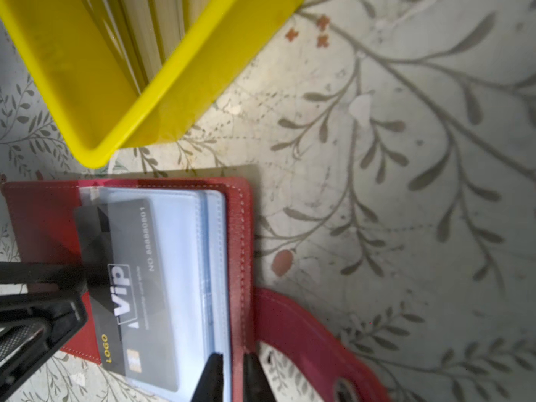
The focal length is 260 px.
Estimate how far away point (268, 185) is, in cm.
9.6
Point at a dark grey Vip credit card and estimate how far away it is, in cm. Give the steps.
Pixel: (118, 241)
Edge pixels: (111, 203), (142, 381)
Size in pixels = √((142 - 111)² + (381 - 203)²) = 181 px
True size ≈ 8.0 cm
Depth = focal length × true size / size in pixels = 260 × 8.0 / 181 = 11.5 cm
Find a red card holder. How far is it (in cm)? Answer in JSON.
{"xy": [298, 335], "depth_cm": 9.4}
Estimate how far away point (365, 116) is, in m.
0.080
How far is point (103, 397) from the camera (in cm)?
16.4
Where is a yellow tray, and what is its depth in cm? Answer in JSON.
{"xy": [66, 61], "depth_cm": 9.2}
